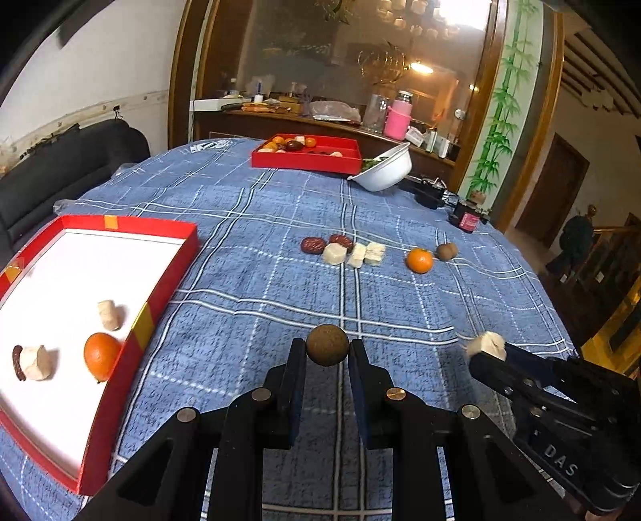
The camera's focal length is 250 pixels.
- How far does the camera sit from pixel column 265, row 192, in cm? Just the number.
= 34.7
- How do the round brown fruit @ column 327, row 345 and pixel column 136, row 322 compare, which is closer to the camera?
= round brown fruit @ column 327, row 345
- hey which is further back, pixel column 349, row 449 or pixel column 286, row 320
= pixel column 286, row 320
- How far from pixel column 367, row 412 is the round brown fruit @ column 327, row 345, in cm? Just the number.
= 4.6
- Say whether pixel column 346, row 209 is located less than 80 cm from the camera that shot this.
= yes
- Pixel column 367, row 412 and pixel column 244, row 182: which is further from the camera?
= pixel column 244, row 182
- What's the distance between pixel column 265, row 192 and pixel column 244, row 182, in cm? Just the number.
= 8.4
